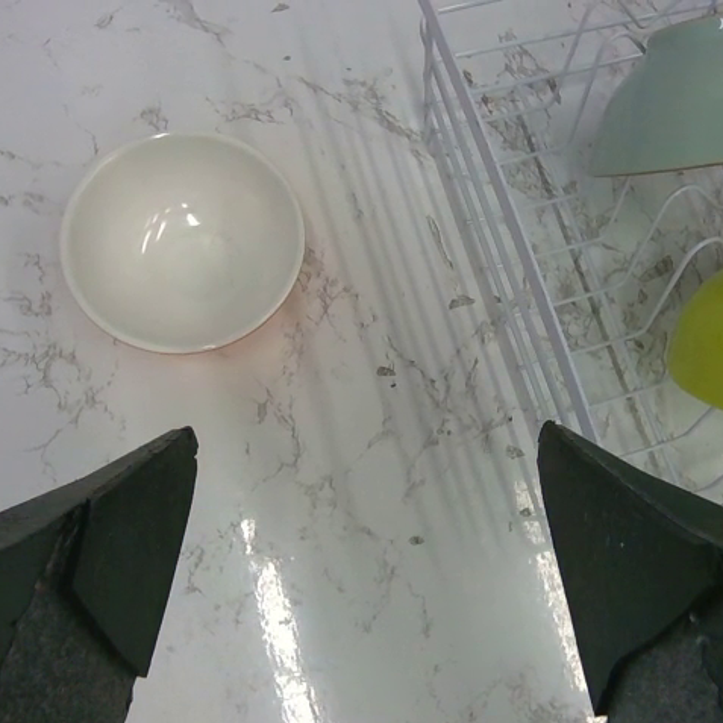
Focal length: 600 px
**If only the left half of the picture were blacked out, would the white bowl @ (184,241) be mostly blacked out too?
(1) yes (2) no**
(1)

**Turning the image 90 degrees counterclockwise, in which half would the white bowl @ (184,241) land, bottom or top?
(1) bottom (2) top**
(1)

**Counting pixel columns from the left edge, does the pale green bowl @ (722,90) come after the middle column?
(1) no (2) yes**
(2)

